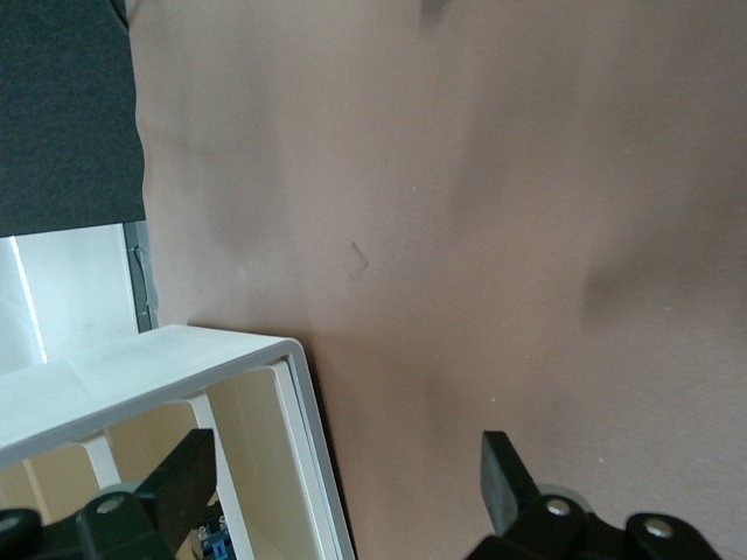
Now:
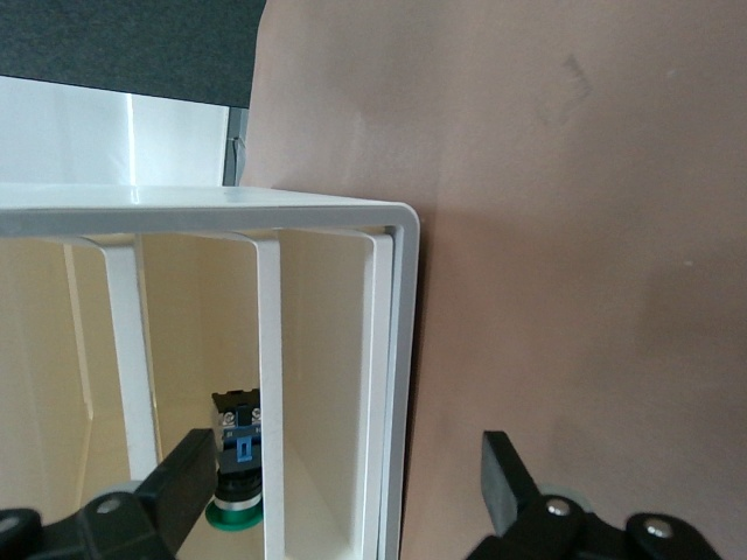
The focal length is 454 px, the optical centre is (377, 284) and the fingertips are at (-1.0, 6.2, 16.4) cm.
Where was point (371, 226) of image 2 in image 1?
[270, 360]
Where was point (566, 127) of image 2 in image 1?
[363, 283]
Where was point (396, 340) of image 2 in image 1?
[310, 430]
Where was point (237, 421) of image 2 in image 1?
[209, 531]
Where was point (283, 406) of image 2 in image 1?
[240, 506]
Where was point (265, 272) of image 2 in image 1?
[201, 416]
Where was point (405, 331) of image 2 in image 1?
[315, 423]
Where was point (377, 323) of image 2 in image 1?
[293, 423]
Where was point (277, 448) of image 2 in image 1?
[244, 541]
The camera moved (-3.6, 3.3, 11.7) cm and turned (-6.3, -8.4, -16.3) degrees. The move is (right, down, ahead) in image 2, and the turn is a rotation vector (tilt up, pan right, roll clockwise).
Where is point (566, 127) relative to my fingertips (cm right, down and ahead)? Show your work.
In image 1: (363, 283)
Lens distortion: small
Without the rotation = (363, 283) rotated by (6.3, 8.4, 16.3) degrees = (437, 239)
Disparity in x = 437 - 566 = -129 px
Pixels from centre = 437 - 377 = 60 px
Depth = (focal length × move right - pixels from centre × move ahead) / disparity = (454 × (-3.6) - 60 × 11.7) / (-129) = (-1634.4 - 702) / (-129) = -2336.4 / (-129) = 18.1 cm
Right of the camera = (x - centre x) × depth / focal length = (566 - 377) × 18.1 / 454 = 7.5 cm
Down from the camera = (y - centre y) × depth / focal length = (127 - 284) × 18.1 / 454 = -6.3 cm
From the fingertips = (right, down, depth) - fingertips = (7.5, -6.3, 18.1) - (-1.0, 6.2, 16.4) = (8.5, -12.5, 1.7) cm
Would closing now pinch that exact spot? no
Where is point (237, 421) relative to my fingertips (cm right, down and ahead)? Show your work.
In image 1: (209, 531)
Lens distortion: small
Without the rotation = (209, 531) rotated by (6.3, 8.4, 16.3) degrees = (237, 418)
Disparity in y = 418 - 421 = -3 px, too small to triangulate
Depth by eye ≈ 27.7 cm
Right of the camera = (x - centre x) × depth / focal length = (237 - 377) × 27.7 / 454 = -8.5 cm
Down from the camera = (y - centre y) × depth / focal length = (421 - 284) × 27.7 / 454 = 8.4 cm
From the fingertips = (right, down, depth) - fingertips = (-8.5, 8.4, 27.7) - (-1.0, 6.2, 16.4) = (-7.5, 2.2, 11.3) cm
Would closing now pinch that exact spot? no
